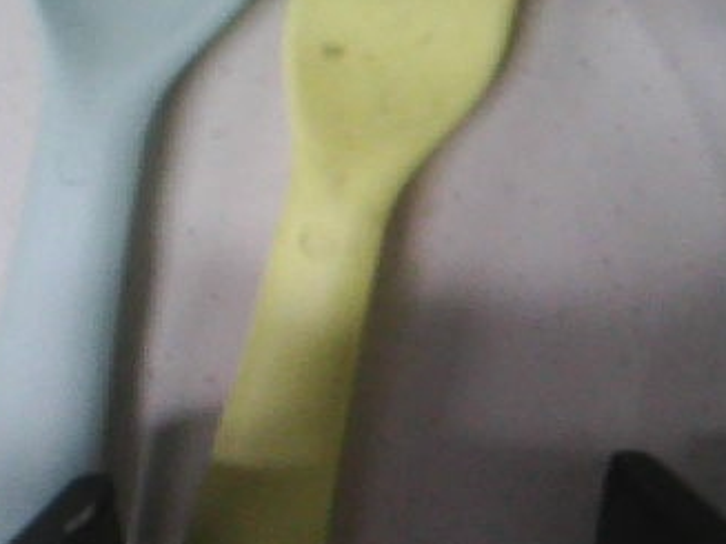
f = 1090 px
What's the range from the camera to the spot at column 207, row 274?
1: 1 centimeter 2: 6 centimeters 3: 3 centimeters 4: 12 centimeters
4
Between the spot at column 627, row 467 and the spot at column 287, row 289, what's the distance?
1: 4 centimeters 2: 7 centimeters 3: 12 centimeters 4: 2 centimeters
1
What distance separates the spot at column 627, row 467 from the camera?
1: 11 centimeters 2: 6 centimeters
1
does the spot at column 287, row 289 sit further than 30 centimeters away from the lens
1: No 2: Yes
1
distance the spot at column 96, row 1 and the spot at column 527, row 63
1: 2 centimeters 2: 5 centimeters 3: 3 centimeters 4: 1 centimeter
2
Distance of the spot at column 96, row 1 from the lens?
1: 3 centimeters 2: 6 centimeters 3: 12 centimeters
3
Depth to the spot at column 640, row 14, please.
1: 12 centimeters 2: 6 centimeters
1
